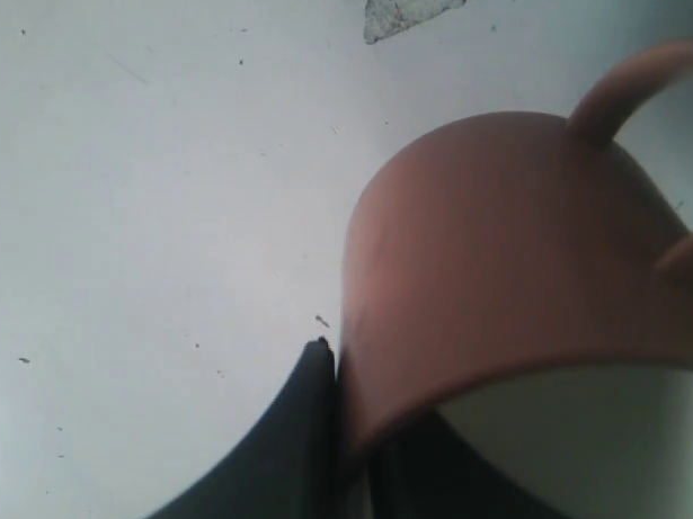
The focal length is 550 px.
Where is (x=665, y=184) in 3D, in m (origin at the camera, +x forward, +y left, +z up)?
(0.214, -0.122, 0.029)

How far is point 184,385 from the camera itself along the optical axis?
25.1 centimetres

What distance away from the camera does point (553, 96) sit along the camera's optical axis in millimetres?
206

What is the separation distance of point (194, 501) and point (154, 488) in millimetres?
231

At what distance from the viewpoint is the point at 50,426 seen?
261mm

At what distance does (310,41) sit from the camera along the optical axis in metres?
0.202

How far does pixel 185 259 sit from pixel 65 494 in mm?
138

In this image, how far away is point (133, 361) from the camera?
248mm

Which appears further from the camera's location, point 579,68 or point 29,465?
point 29,465

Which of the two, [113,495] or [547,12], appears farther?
[113,495]

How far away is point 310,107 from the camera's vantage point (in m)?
0.210

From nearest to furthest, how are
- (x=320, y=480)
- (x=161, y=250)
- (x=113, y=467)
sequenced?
(x=320, y=480)
(x=161, y=250)
(x=113, y=467)

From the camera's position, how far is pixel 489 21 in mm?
198

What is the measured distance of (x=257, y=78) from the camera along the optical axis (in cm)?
20.7

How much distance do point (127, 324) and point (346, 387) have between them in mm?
173

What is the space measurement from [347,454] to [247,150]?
0.153 m

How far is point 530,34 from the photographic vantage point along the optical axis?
0.653 feet

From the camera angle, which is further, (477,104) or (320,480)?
(477,104)

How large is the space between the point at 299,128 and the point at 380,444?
0.154 m

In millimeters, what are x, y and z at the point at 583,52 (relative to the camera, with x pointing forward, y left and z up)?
(200, -86, 75)

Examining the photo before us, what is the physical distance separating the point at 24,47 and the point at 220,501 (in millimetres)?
208

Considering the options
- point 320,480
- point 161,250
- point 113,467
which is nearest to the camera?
point 320,480

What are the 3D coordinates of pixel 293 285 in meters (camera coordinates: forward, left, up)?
(0.234, 0.022, -0.011)
